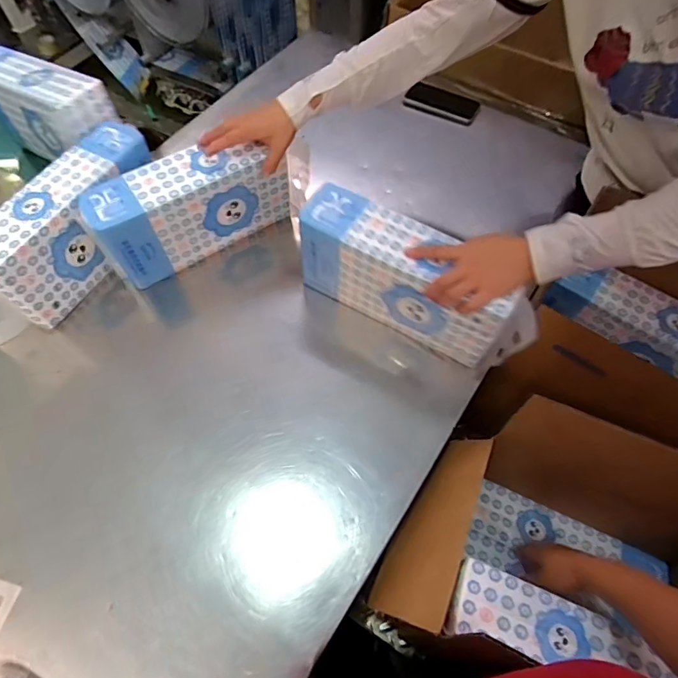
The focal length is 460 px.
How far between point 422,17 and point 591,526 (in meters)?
0.83

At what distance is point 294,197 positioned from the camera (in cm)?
83.1

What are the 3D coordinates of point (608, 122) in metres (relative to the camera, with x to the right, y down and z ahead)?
(0.381, -0.306, 0.648)

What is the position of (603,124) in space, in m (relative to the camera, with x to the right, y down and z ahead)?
(0.380, -0.308, 0.659)

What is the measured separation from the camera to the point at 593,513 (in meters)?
0.72

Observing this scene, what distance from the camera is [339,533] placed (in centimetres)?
60.7

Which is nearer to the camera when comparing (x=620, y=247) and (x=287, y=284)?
(x=620, y=247)

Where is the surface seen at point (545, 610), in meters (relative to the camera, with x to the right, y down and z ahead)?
(0.243, 0.320, 0.548)

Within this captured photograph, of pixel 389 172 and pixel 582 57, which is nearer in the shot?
pixel 582 57

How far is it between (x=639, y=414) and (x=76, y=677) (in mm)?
811

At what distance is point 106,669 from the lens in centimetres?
53.9

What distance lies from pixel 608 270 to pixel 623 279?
0.03 m

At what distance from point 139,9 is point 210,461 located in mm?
2051

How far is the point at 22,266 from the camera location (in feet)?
2.10

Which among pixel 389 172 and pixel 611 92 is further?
pixel 389 172

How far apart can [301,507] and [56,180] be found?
614 mm

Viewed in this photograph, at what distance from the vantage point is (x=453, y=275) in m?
0.59

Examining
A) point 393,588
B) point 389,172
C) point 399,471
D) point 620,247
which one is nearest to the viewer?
point 620,247

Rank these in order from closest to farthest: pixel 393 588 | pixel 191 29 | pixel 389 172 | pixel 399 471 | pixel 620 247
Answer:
pixel 620 247 < pixel 393 588 < pixel 399 471 < pixel 389 172 < pixel 191 29

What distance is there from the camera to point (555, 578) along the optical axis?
1.931 ft

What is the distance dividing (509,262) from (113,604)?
66.1 centimetres

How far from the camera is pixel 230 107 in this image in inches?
41.59

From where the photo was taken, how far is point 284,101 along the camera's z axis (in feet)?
2.31
